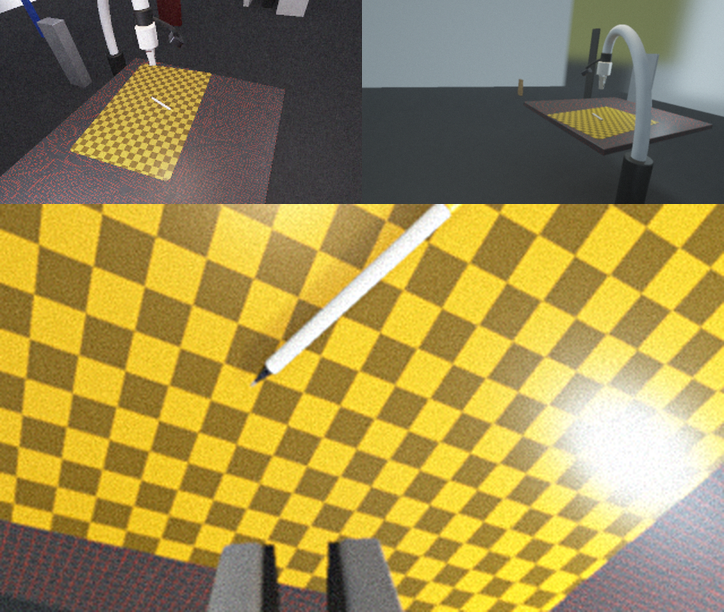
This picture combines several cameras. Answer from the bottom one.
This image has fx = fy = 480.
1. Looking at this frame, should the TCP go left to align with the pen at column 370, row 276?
No.
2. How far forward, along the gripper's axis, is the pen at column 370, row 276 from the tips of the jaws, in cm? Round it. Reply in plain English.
Moving straight along its axis, the tool tip reaches the level of the pen at column 370, row 276 after 17 cm.
